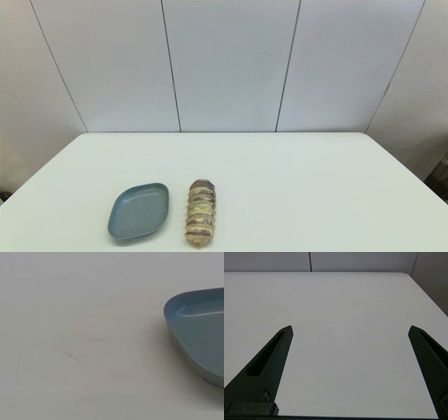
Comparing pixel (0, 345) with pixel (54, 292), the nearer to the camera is pixel (0, 345).
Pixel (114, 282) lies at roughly 0.428 metres from the camera.
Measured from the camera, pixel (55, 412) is 0.262 metres away.
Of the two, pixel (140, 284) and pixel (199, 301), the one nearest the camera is pixel (199, 301).
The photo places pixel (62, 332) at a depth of 0.344 metres.
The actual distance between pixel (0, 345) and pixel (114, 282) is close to 0.160 metres.
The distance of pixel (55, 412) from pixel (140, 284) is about 0.213 metres.
